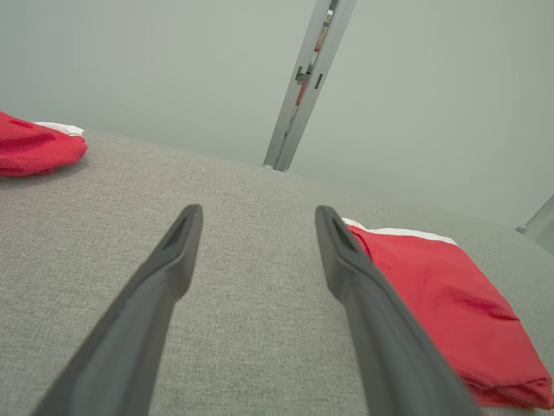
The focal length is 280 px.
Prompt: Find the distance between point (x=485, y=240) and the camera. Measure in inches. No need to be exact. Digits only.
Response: 20

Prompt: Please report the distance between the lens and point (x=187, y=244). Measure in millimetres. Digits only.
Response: 83

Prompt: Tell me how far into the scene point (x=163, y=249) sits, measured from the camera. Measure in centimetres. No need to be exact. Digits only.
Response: 8

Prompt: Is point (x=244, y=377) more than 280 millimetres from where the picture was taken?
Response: no

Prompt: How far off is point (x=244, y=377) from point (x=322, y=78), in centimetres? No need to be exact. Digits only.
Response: 65

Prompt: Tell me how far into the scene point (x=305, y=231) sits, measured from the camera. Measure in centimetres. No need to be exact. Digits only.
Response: 33

